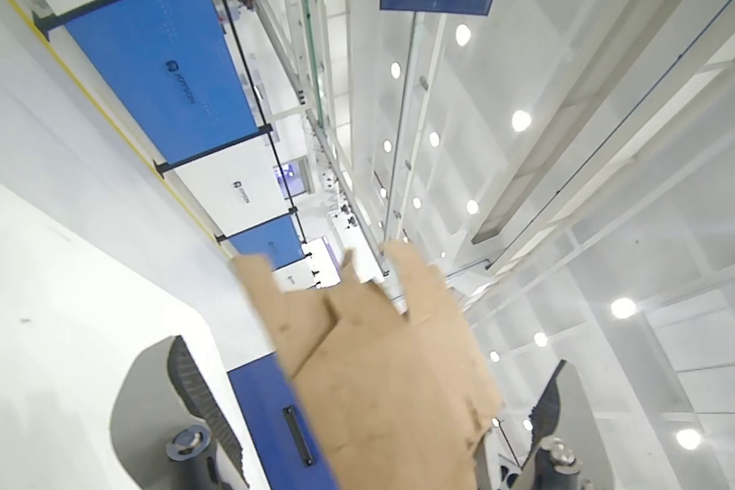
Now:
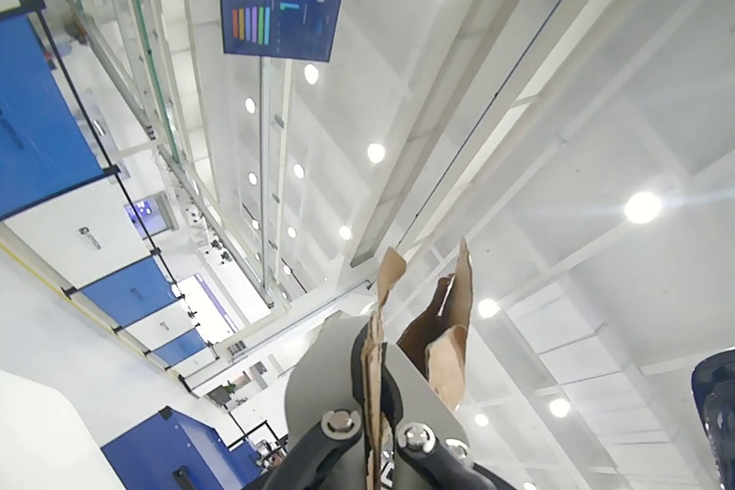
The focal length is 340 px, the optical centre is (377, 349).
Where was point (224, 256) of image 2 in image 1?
[351, 221]
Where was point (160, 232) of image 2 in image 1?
[299, 194]
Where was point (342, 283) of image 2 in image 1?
[459, 259]
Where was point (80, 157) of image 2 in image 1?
[241, 116]
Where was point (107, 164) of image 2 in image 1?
[262, 123]
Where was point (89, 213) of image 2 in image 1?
[243, 169]
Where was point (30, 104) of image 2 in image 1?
[203, 63]
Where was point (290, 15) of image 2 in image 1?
out of view
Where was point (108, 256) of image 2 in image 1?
[254, 210]
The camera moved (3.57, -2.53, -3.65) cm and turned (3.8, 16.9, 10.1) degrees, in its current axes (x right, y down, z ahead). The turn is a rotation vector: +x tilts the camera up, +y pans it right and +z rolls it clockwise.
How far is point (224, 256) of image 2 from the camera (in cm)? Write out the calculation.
In image 1: (351, 221)
Lens distortion: small
Corrected for the turn = (351, 221) rotated by (-3.8, -16.9, -10.1) degrees = (225, 253)
Shift in y = 253 - 256 = -3 px, too small to triangulate
Estimated depth: about 653.2 cm
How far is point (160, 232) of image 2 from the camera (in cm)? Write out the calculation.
In image 1: (299, 194)
Lens distortion: small
Corrected for the turn = (299, 194) rotated by (-3.8, -16.9, -10.1) degrees = (158, 229)
Shift in y = 229 - 232 = -3 px, too small to triangulate
Estimated depth: about 583.4 cm
